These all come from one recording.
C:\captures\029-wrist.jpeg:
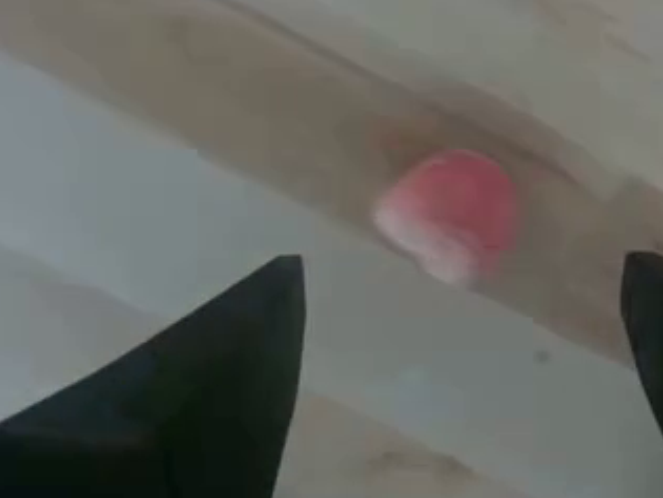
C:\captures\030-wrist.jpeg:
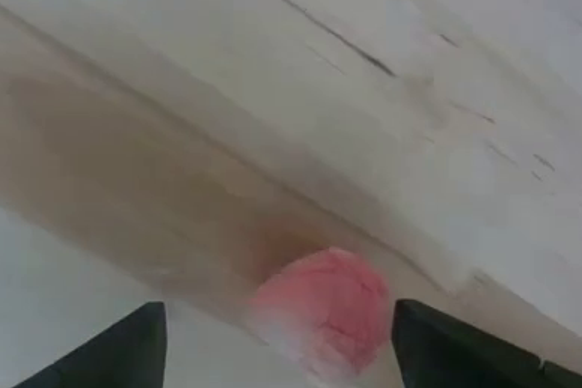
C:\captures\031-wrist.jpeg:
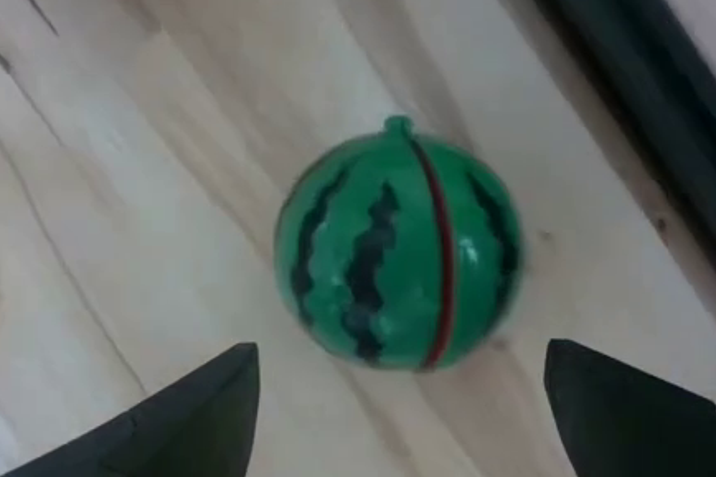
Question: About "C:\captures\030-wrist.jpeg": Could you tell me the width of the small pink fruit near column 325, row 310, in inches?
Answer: roughly 1.1 inches

